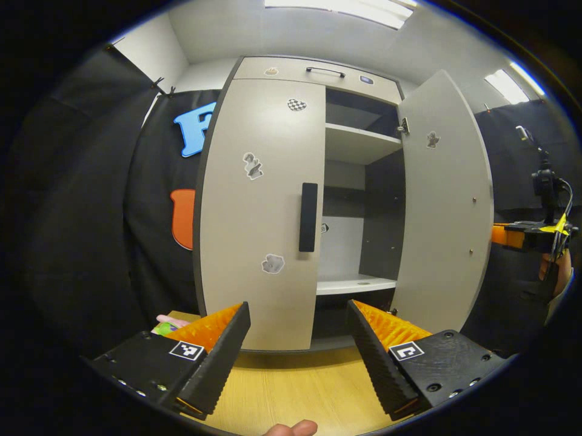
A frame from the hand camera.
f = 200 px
What's the camera's distance to point (x=411, y=211)? Approx. 40.5cm.
Say the depth of point (x=335, y=272). Approx. 67.6cm.
What's the depth to point (x=182, y=137)? Approx. 77.3cm.
Point (x=245, y=220) and point (x=225, y=323): which of them is farther from the lens? Point (x=245, y=220).
the depth at point (x=165, y=341)? Approx. 6.2cm.
how far away is point (x=402, y=211) from the camera in this shot Approx. 44.8cm.
